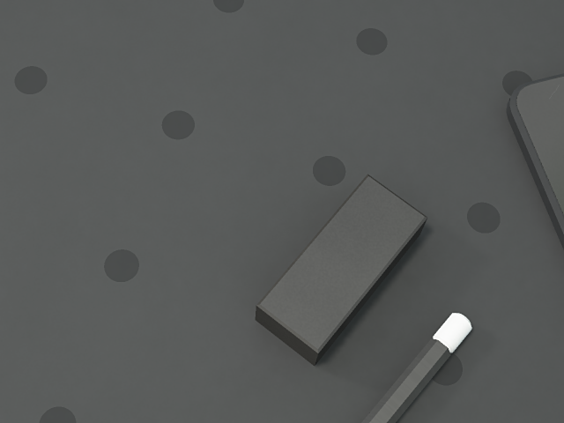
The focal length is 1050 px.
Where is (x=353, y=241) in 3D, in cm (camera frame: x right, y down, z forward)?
(2.3, 1.0, 33.0)

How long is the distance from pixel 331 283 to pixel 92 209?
86 mm

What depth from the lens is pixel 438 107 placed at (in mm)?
370

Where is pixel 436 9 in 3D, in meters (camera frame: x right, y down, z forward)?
(0.057, -0.075, 0.386)

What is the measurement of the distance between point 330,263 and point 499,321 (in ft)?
0.20

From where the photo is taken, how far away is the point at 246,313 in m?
0.34

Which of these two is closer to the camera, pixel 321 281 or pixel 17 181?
pixel 321 281

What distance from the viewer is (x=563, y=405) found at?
1.083 feet

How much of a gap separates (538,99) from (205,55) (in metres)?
0.12

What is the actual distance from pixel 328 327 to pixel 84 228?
8.9cm

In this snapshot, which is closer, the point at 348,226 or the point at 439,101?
the point at 348,226

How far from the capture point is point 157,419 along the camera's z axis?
322mm

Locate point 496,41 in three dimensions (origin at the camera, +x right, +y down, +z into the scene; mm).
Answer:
(78, -62, 382)

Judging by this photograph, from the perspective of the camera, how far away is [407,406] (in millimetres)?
323

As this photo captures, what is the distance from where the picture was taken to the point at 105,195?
0.35 m

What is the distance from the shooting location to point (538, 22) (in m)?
0.39

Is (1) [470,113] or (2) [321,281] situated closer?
(2) [321,281]

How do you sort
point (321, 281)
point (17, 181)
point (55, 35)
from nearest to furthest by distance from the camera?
point (321, 281), point (17, 181), point (55, 35)

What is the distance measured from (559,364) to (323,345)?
79mm

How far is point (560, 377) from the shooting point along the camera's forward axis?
1.095 feet

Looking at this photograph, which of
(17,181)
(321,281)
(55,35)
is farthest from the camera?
(55,35)

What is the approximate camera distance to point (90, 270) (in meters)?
0.34
